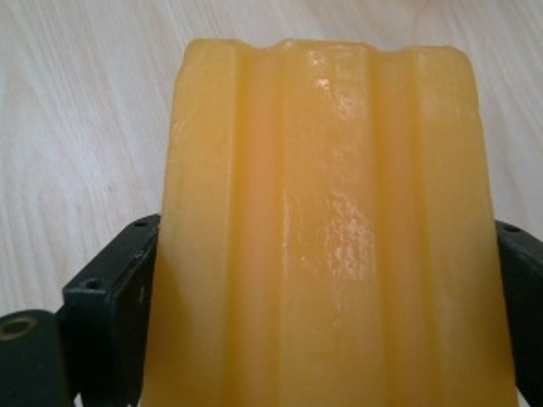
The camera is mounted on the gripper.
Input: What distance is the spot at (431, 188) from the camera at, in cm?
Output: About 8.2 cm.
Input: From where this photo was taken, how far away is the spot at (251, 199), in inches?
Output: About 3.3 in.
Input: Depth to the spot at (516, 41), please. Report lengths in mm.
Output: About 177 mm.
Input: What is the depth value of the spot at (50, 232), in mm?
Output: About 159 mm.
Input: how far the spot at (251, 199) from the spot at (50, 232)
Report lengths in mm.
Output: About 113 mm.
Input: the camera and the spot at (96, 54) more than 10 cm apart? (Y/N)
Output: Y.
